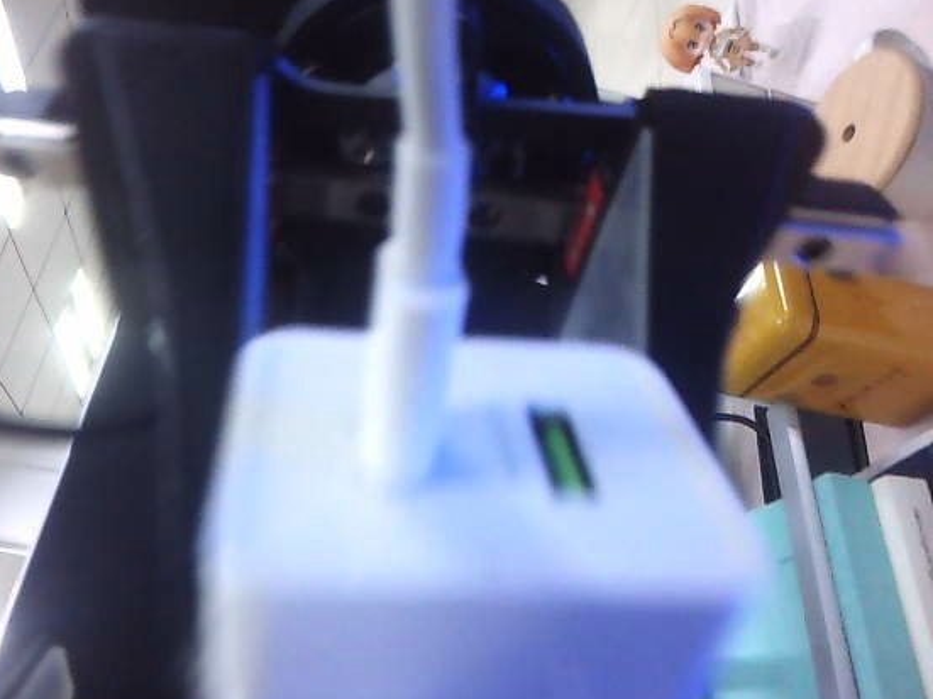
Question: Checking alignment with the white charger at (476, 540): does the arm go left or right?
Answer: Right.

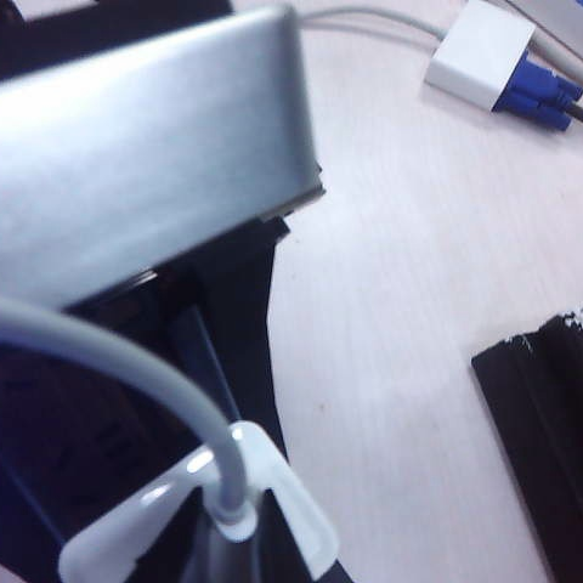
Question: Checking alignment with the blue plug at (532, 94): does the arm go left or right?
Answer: Right.

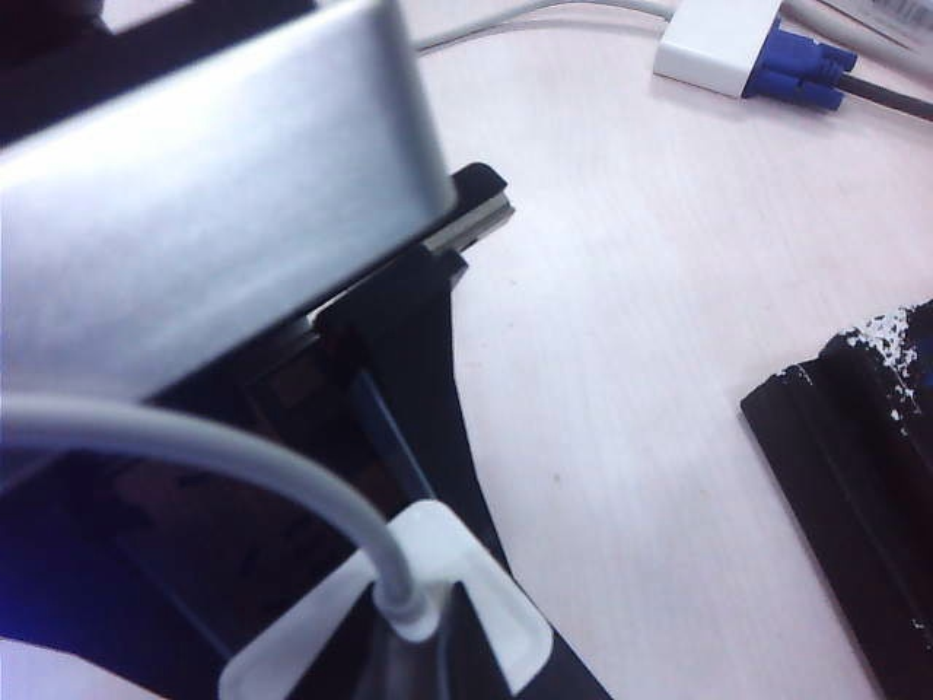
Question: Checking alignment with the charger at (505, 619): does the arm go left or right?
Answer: Right.

